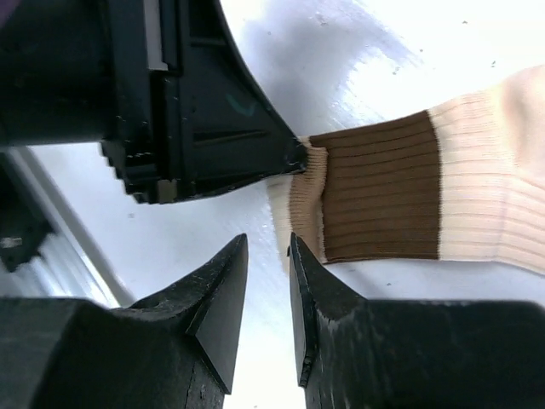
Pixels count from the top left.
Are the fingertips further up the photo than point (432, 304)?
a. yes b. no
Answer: a.
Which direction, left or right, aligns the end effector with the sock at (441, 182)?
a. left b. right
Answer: b.
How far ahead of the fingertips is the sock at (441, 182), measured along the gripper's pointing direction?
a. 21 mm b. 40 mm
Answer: b.
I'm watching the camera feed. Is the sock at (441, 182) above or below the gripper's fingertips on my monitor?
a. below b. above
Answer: b.
